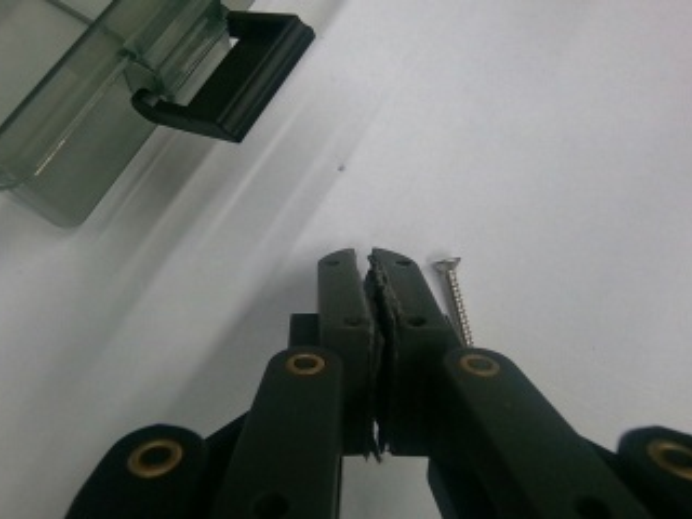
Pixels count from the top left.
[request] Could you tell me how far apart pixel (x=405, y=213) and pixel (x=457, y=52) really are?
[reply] About 2.1 in
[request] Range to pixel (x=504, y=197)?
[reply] About 5.1 in
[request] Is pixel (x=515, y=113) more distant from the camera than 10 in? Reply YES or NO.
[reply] NO
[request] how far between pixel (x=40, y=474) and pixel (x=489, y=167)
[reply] About 5.1 in
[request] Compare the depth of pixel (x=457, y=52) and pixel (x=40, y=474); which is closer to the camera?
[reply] Pixel (x=40, y=474)
